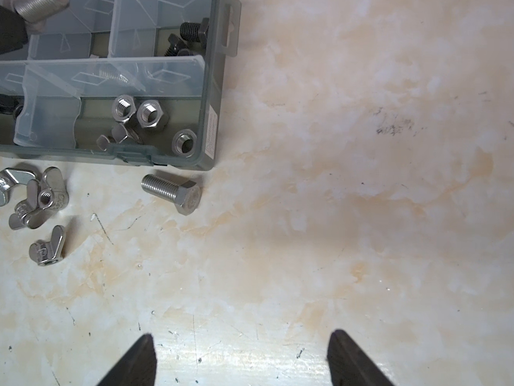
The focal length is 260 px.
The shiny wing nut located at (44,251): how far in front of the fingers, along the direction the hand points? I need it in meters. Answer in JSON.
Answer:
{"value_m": 0.129}
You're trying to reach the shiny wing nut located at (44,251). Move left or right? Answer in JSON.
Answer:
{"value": "left"}
